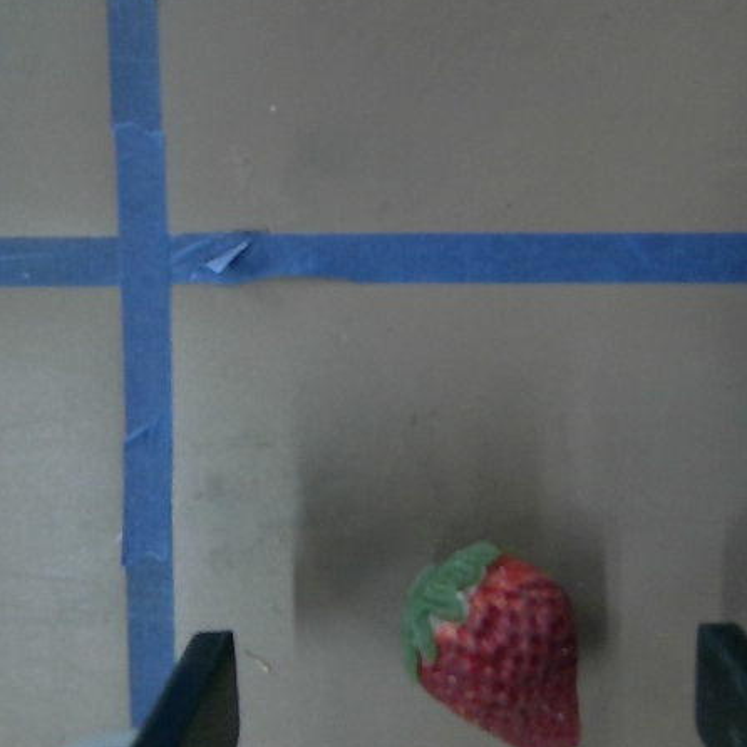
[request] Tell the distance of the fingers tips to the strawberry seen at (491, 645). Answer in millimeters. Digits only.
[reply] 29
